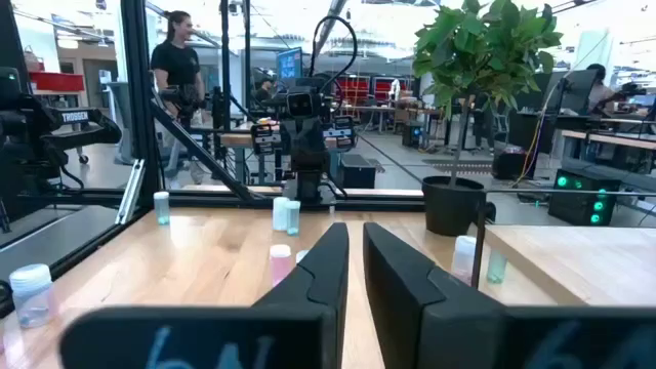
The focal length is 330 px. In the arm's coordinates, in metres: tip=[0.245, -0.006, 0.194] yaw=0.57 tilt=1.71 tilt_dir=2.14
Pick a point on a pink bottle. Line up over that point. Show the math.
Pink bottle: at (281, 261)
Going straight down, the gripper lands: below the image
Gap right in the image ≈ -0.066 m
Gap up in the image ≈ 0.294 m
Image right, in the arm's axes = (cos(yaw), sin(yaw)) = (cos(0.57), sin(0.57)) = (0.842, 0.540)
Image up, in the arm's axes = (-sin(yaw), cos(yaw)) = (-0.540, 0.842)
Move = gap right × image right + gap up × image up = -0.066 × (0.842, 0.540) + 0.294 × (-0.540, 0.842) = (-0.214, 0.212) m
New position = tip + move = (0.245, -0.006) + (-0.214, 0.212) = (0.031, 0.206) m
Length of the move = √((-0.214)² + 0.212²) = 0.301 m
Lined up already (within 0.02 m)? 0.301 ≥ 0.02, so no
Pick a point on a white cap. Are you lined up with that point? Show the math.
White cap: at (31, 277)
Going straight down, the gripper lands: below the image
Gap right in the image ≈ -0.329 m
Gap up in the image ≈ 0.221 m
Image right, in the arm's axes = (cos(yaw), sin(yaw)) = (cos(0.57), sin(0.57)) = (0.842, 0.540)
Image up, in the arm's axes = (-sin(yaw), cos(yaw)) = (-0.540, 0.842)
Move = gap right × image right + gap up × image up = -0.329 × (0.842, 0.540) + 0.221 × (-0.540, 0.842) = (-0.396, 0.008) m
New position = tip + move = (0.245, -0.006) + (-0.396, 0.008) = (-0.151, 0.002) m
Length of the move = √((-0.396)² + 0.008²) = 0.396 m
Lined up (within 0.02 m)? 0.396 ≥ 0.02, so no
